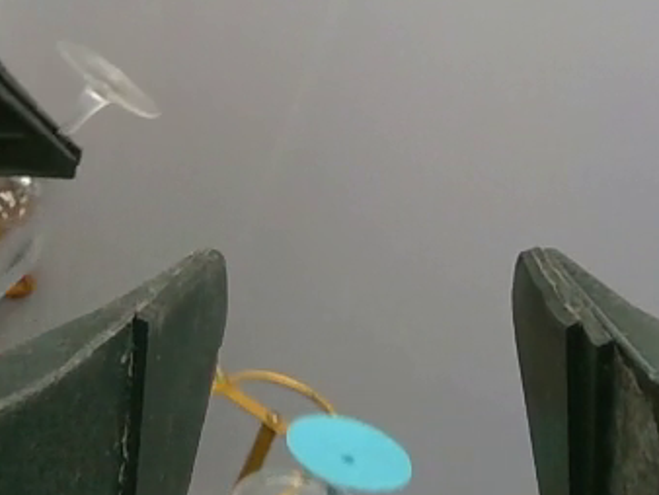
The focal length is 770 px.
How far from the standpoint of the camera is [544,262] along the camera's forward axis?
129 mm

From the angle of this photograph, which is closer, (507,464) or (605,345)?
(605,345)

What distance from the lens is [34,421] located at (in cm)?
7.4

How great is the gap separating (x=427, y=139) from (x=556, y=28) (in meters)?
0.164

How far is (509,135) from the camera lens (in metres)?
0.724

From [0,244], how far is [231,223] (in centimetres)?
38.4

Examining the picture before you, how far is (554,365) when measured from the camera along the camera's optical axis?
11.7 cm

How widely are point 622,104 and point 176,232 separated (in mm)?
491

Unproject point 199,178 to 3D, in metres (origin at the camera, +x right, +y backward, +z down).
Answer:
(-0.139, -0.850, -0.077)

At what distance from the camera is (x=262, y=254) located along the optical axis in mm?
836

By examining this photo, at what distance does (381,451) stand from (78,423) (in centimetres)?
39.6

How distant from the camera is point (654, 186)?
68.3 centimetres

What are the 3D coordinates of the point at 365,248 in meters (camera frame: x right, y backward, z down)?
(0.038, -0.794, 0.000)

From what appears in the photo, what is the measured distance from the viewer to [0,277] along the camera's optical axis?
48.7cm

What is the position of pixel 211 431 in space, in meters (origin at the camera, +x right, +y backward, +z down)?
(-0.126, -0.879, 0.199)

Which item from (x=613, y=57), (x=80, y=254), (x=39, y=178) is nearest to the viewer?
(x=39, y=178)

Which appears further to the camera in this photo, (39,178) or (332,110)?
(332,110)

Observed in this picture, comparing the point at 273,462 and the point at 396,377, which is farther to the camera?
the point at 396,377

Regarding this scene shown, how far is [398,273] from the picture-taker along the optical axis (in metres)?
0.785

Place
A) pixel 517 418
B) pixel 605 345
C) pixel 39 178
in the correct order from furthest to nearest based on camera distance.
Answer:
1. pixel 517 418
2. pixel 39 178
3. pixel 605 345

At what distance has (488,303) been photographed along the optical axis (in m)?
0.757

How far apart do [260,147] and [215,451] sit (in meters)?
0.337
